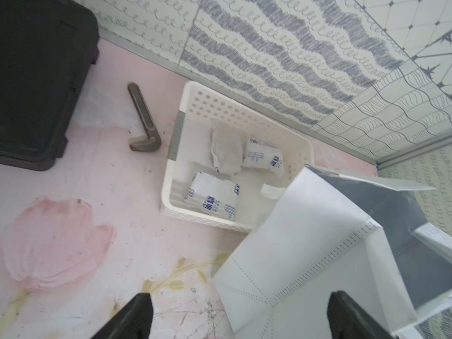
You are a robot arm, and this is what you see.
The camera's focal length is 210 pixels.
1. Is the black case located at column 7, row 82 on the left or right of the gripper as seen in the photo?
left
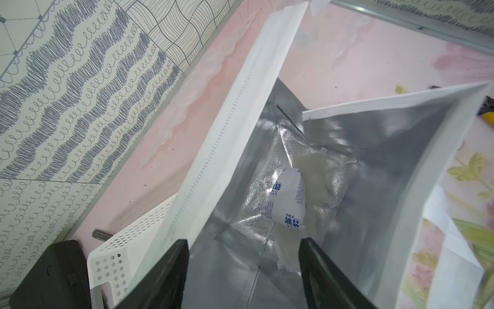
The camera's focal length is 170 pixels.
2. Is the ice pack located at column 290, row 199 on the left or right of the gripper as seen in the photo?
right
